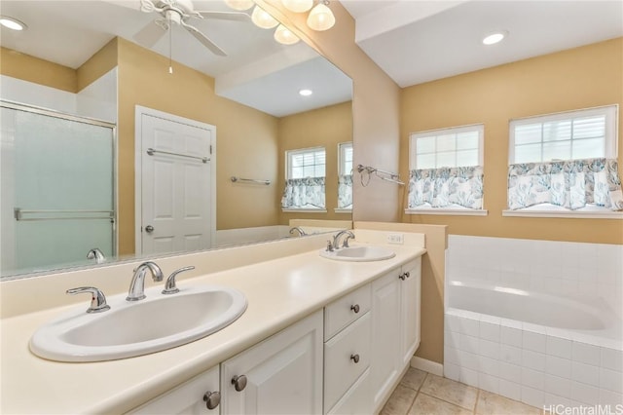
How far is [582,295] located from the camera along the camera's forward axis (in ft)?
7.35

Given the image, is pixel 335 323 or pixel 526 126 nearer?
pixel 335 323

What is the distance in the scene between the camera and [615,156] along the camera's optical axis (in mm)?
2230

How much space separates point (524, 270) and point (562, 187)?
2.59 ft

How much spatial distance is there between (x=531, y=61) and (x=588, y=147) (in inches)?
36.1

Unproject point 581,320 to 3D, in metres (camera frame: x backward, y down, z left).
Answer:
(-2.07, 0.84, -2.01)

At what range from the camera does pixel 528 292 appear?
2.43 m

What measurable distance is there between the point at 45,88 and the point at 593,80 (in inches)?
140

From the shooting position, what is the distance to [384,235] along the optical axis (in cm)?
210

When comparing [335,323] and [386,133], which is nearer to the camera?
[335,323]

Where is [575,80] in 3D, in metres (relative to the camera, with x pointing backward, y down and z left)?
(-2.38, -1.09, -2.26)

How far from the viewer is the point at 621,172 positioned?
7.22 feet

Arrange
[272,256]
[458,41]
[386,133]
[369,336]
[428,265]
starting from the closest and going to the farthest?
[369,336] < [272,256] < [428,265] < [458,41] < [386,133]

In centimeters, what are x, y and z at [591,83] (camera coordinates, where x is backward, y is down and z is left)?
(-232, -104, -234)

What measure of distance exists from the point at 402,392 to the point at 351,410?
2.66 feet

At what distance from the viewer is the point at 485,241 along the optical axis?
8.87 feet

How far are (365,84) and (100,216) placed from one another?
7.41 feet

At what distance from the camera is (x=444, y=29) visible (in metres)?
2.17

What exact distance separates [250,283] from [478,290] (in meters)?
2.37

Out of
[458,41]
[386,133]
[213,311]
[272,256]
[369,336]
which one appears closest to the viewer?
[213,311]

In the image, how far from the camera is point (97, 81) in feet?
2.97

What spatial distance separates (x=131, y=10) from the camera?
100 cm

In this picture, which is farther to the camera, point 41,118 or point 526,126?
point 526,126
